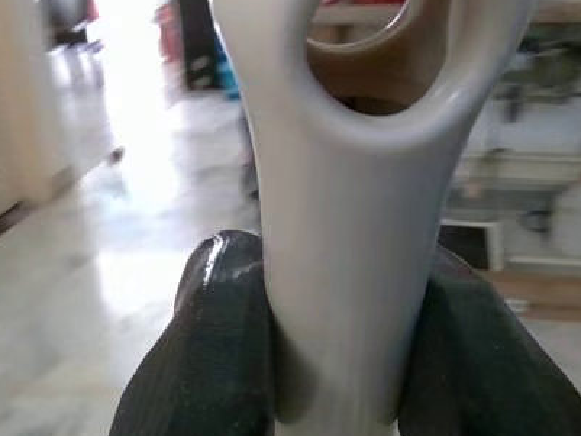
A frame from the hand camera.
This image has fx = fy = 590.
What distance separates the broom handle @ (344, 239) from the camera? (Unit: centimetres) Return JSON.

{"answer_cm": 6.3}

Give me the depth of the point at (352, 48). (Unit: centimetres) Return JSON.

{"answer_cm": 7.2}

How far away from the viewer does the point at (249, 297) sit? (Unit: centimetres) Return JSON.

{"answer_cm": 7.2}

